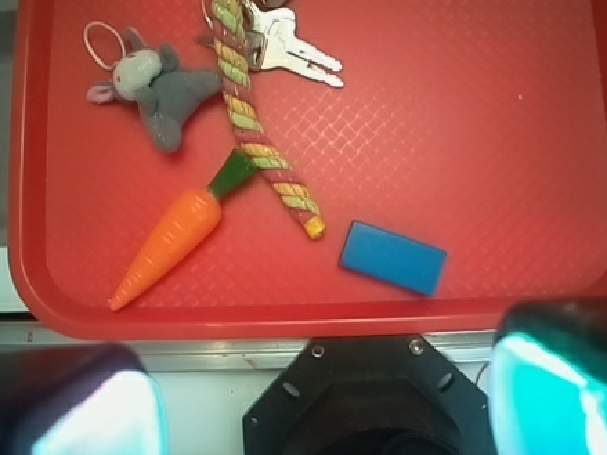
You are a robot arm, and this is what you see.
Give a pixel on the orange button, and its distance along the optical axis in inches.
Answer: not visible
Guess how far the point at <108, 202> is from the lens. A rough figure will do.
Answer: 12 inches
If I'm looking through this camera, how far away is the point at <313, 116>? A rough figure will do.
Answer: 12 inches
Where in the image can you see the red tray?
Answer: <575, 148>
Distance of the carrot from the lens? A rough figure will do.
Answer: 11 inches
